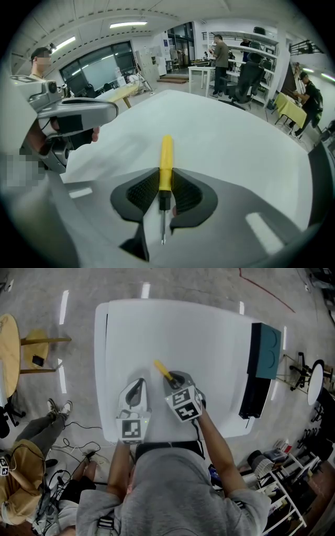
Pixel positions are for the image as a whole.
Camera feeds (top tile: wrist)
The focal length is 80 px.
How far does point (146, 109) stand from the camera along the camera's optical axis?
0.277m

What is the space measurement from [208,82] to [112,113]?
6.907ft

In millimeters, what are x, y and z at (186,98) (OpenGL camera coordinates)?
(73, 126, -284)

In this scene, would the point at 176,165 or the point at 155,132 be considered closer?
the point at 176,165

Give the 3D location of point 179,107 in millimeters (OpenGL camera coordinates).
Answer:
(42, 76, -249)

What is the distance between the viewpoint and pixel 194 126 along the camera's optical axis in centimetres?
18.5

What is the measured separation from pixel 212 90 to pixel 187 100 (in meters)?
2.599

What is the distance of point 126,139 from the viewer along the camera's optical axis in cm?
19.2

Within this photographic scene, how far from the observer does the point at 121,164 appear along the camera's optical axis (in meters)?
0.145

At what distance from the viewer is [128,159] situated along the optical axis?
0.152m

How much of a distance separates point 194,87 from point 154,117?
3.004m

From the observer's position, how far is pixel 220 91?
1.841 metres

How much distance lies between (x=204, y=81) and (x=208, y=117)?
3.180 metres

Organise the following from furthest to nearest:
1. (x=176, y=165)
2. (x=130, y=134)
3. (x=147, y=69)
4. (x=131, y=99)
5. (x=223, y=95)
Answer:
1. (x=147, y=69)
2. (x=131, y=99)
3. (x=223, y=95)
4. (x=130, y=134)
5. (x=176, y=165)

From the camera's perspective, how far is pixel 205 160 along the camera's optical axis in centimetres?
12.6

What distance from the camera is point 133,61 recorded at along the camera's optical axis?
318.6 cm

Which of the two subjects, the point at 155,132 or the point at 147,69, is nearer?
the point at 155,132
